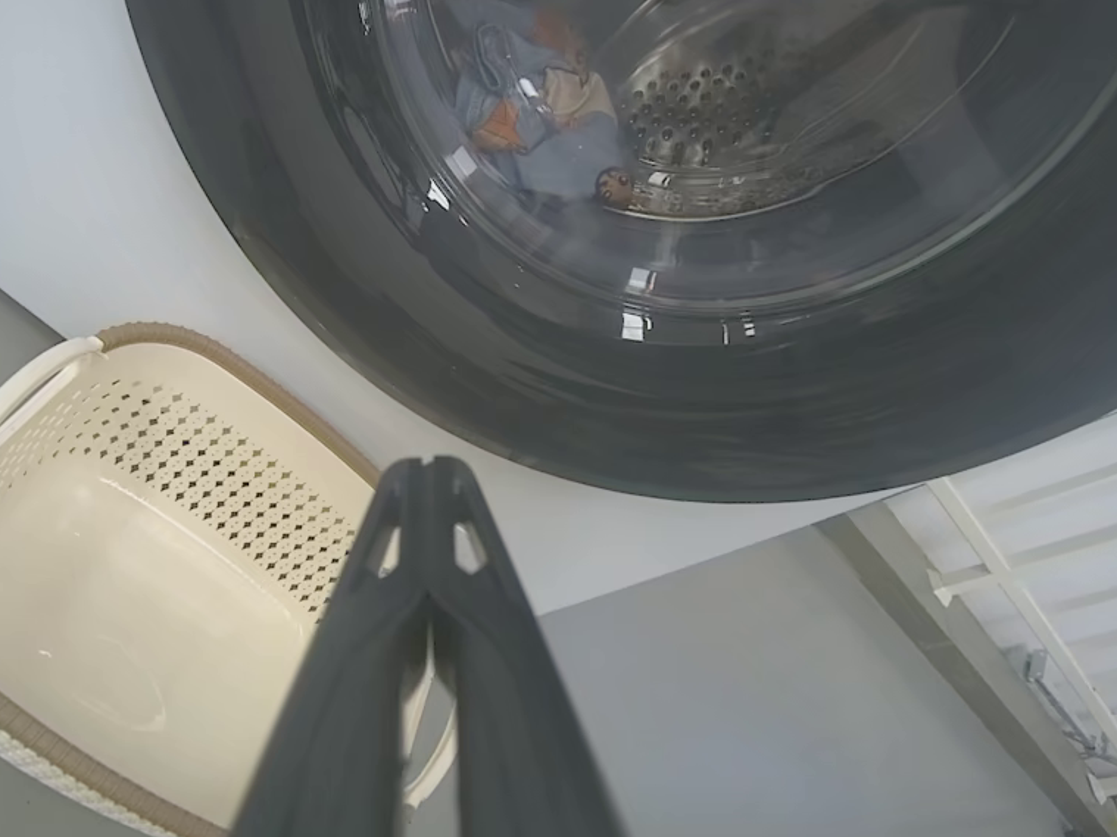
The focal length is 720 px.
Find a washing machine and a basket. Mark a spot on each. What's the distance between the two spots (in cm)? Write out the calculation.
Washing machine: at (327, 36), depth ≈ 29.6 cm
Basket: at (131, 521), depth ≈ 47.4 cm
Gap in the image plane ≈ 29.4 cm
Depth gap = 47.4 - 29.6 = 17.8 cm
Straight-line distance = √(gap in the image plane² + depth gap²) = √(29.4² + 17.8²) = 34.4 cm
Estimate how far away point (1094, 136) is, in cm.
25.5
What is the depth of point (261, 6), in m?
0.28
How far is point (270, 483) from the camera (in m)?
0.48
